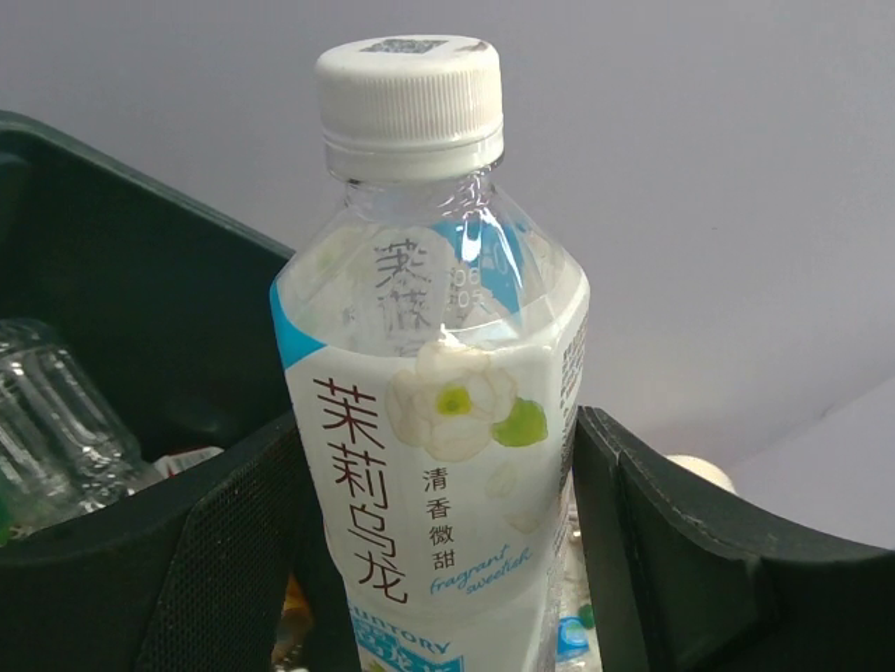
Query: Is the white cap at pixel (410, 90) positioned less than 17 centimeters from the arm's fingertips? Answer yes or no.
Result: yes
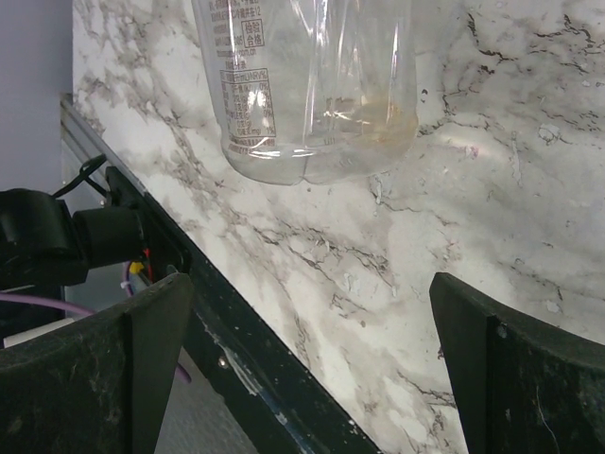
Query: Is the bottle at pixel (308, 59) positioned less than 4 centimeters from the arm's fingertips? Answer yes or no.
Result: no
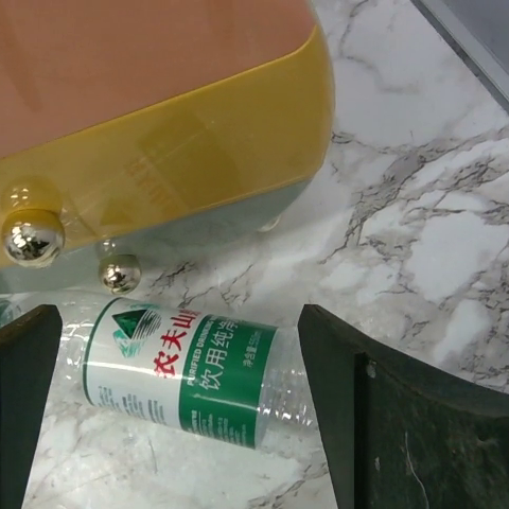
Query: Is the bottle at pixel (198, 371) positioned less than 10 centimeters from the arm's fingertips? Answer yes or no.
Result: yes
